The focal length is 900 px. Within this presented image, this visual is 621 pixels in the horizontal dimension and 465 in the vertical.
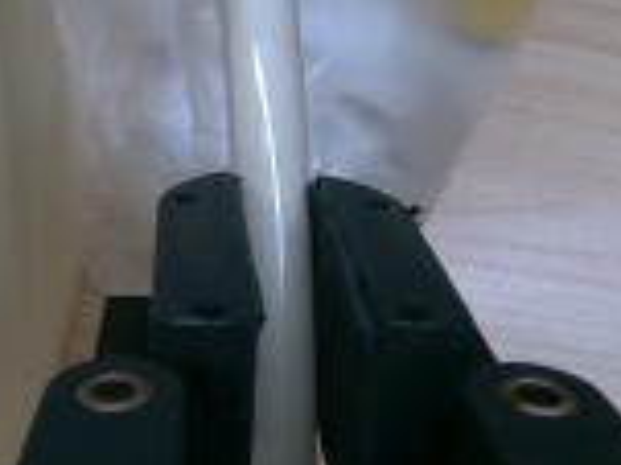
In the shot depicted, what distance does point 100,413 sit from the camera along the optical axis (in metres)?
0.067

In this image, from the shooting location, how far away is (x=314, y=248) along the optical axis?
0.311 feet

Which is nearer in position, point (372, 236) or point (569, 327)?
point (372, 236)

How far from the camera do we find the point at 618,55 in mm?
295

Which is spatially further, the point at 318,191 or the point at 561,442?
the point at 318,191

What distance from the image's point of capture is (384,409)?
0.076m

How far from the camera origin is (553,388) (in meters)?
0.075

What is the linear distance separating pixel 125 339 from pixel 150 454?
0.022 meters

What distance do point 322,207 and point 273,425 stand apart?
0.023m

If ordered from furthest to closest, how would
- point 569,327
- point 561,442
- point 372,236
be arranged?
point 569,327, point 372,236, point 561,442

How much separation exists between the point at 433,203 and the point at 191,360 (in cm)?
20.4

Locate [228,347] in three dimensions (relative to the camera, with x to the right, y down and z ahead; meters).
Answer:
(-0.007, 0.010, 0.075)

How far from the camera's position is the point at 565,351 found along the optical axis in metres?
0.262

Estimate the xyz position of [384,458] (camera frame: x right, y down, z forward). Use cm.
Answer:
(0.6, 1.9, 7.7)

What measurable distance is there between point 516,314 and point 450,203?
1.46 inches

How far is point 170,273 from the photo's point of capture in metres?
0.081

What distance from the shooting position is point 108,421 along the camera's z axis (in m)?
0.066

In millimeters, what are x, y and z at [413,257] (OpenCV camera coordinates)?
(9, 2, 87)

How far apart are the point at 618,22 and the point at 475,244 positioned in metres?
0.092

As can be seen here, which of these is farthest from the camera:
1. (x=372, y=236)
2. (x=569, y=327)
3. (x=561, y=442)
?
(x=569, y=327)

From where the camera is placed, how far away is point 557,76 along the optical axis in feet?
0.955

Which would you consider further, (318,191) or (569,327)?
(569,327)

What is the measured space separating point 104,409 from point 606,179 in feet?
0.784
